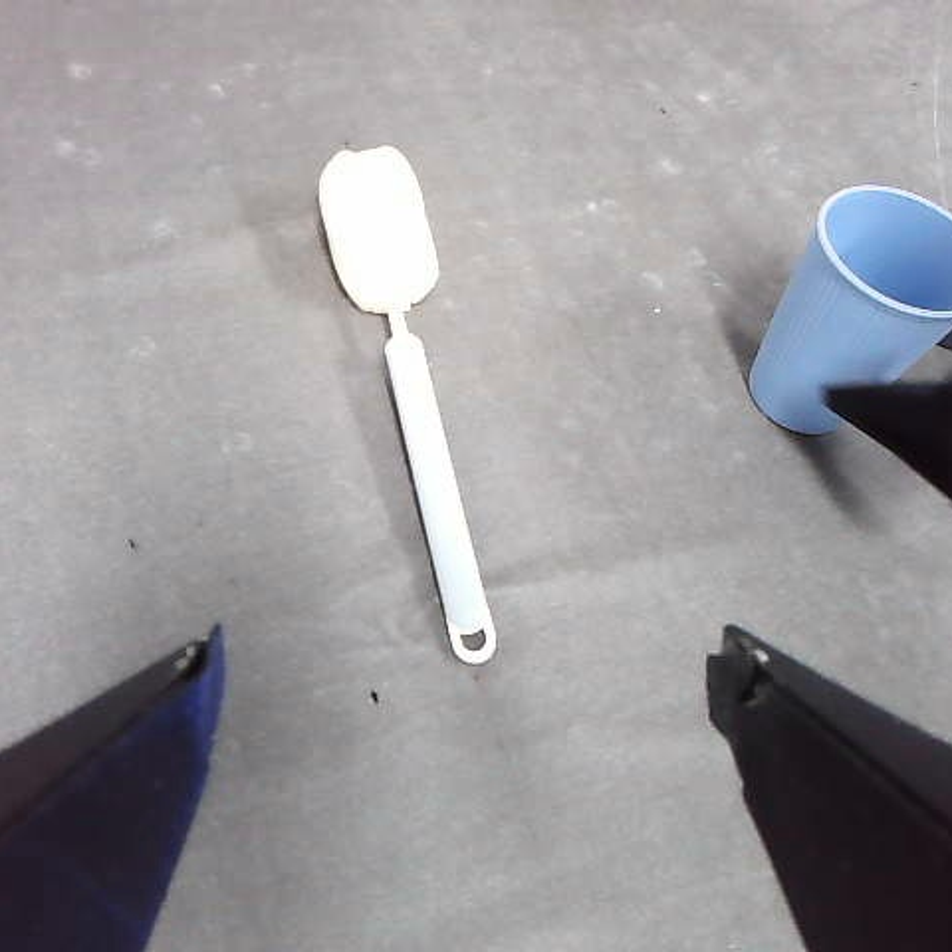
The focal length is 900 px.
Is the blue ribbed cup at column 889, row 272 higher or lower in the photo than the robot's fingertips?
The blue ribbed cup at column 889, row 272 is higher in the photo.
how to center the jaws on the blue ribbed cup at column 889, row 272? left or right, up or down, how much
8.0 in right and 0.4 in up in the gripper frame.
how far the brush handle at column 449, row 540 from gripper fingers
Distance is 10.3 in.
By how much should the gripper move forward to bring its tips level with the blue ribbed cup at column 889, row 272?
It's 13.1 in.
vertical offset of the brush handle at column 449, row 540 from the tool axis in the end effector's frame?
The up/down move of the end effector in its own frame that lines it up with the brush handle at column 449, row 540 is 3.6 in down.
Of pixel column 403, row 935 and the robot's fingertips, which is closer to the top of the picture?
The robot's fingertips are nearer the top of the picture than pixel column 403, row 935.
